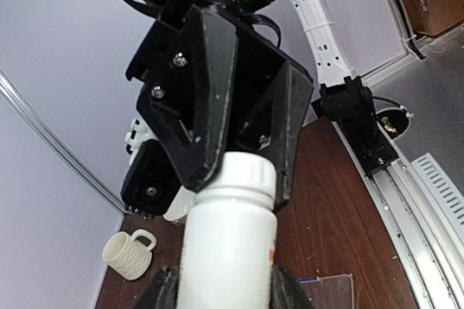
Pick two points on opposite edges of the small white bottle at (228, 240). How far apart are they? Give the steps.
Real size ≈ 3.0 cm
Opposite edges: (184, 237), (274, 244)
Size in pixels = sqrt((274 - 184)^2 + (244 - 237)^2) = 90 px
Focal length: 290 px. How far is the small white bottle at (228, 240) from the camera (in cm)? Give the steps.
Depth = focal length * real size / size in pixels = 290 * 3.0 / 90 = 9.7 cm
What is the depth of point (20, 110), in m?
0.759
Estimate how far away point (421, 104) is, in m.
0.498
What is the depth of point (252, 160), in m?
0.100
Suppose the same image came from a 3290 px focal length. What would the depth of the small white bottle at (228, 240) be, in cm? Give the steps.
Depth = focal length * real size / size in pixels = 3290 * 3.0 / 90 = 109.7 cm
